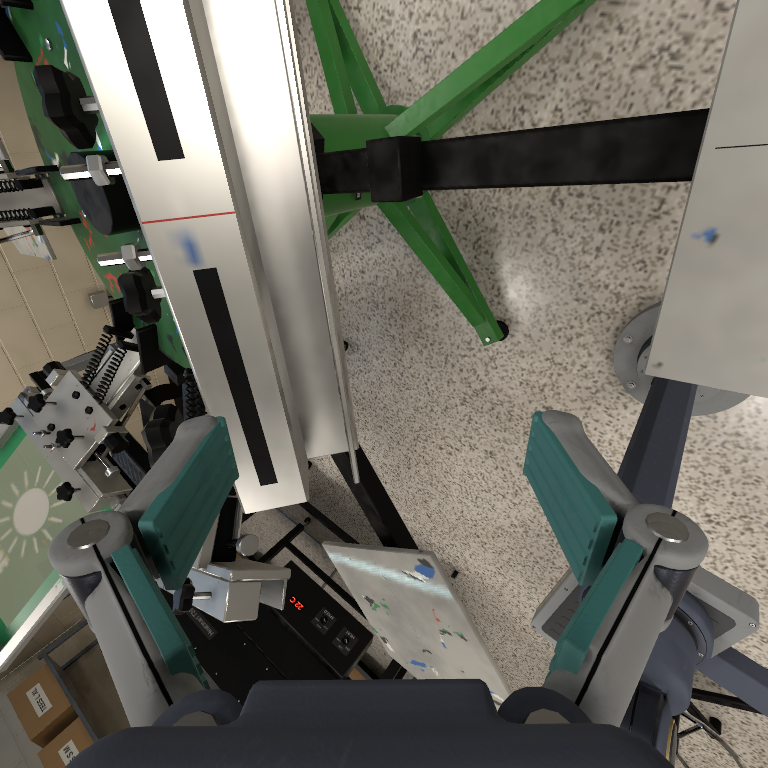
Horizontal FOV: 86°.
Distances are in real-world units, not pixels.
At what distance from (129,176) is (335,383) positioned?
6.99 inches

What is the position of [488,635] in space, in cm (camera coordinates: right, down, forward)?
(63.8, 153.5, 249.8)

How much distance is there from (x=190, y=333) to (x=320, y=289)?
0.296ft

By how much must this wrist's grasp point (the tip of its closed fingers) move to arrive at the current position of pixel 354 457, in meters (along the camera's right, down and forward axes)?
(-0.020, 0.035, 0.167)

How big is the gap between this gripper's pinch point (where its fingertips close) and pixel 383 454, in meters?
2.234

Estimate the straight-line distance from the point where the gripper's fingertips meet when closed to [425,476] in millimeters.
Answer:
2125

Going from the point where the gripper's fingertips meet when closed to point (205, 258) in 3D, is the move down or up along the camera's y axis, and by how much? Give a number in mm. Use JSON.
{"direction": "up", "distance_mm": 84}

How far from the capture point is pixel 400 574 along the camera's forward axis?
90.3cm

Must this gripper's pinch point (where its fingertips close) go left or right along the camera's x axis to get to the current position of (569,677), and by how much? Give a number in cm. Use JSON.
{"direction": "right", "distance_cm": 3.2}

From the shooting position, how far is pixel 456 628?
0.859 meters

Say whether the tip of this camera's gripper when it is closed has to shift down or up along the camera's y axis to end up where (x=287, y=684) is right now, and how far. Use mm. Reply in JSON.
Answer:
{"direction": "down", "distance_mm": 21}

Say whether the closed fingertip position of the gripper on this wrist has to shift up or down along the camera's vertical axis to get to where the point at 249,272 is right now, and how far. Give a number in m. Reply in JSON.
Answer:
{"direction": "up", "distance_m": 0.079}

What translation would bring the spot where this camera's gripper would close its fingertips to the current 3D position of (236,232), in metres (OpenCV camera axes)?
(-0.074, -0.096, 0.073)

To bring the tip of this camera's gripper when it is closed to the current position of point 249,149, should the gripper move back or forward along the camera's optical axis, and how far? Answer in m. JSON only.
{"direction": "forward", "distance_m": 0.100}

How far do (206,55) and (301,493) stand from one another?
255mm

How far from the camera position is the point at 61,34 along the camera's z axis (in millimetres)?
684

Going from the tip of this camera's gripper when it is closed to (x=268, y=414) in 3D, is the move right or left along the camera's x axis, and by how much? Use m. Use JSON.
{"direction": "left", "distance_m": 0.072}

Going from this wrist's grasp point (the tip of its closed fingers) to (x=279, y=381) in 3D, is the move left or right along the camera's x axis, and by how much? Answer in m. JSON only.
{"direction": "left", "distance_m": 0.063}

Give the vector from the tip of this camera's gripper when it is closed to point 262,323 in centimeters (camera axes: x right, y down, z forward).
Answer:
(-6.8, -5.4, 9.8)

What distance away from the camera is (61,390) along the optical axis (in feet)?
3.504
